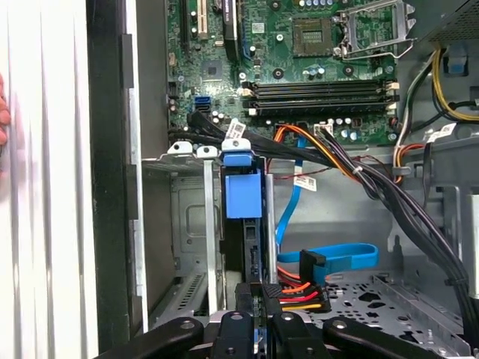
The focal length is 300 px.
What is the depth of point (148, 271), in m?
0.23
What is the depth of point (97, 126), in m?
0.17
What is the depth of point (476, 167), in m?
0.21
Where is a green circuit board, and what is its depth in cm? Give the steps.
Location: (200, 70)
Endpoints: (168, 72), (395, 72)
Size in the image = 395 − 168 = 227 px
Physical size ≈ 24.6 cm
Depth = focal length × physical size / size in the image = 300 × 24.6 / 227 = 32.5 cm
